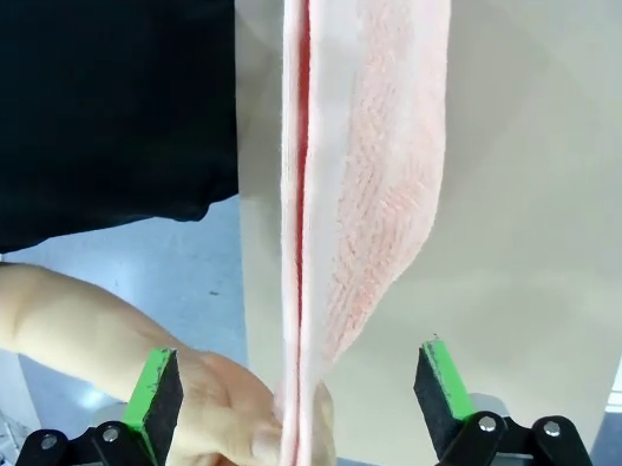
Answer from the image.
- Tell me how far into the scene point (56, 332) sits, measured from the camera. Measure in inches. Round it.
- 15 in
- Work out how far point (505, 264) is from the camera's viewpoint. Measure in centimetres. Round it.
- 53 cm
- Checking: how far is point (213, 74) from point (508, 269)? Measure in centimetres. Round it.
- 50 cm
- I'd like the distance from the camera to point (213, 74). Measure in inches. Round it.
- 23 in
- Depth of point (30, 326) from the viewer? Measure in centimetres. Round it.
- 37 cm
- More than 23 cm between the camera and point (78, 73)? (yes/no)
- yes
